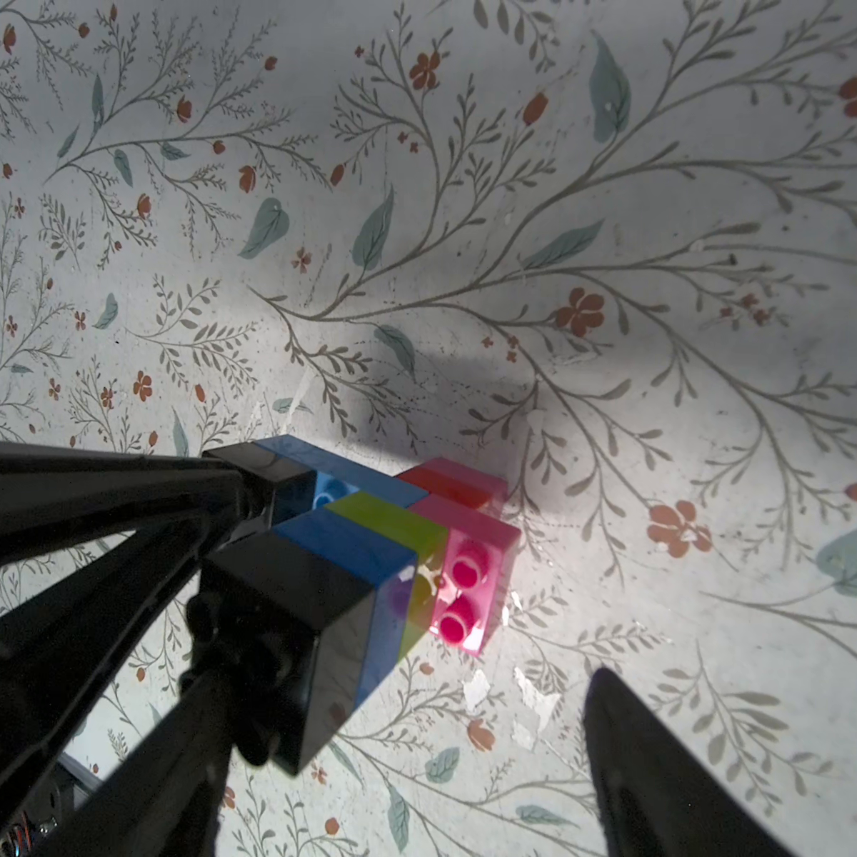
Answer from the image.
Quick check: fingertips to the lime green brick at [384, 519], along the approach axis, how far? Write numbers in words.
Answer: Four centimetres.
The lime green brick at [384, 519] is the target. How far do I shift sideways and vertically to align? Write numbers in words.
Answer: Left: one centimetre; up: one centimetre.
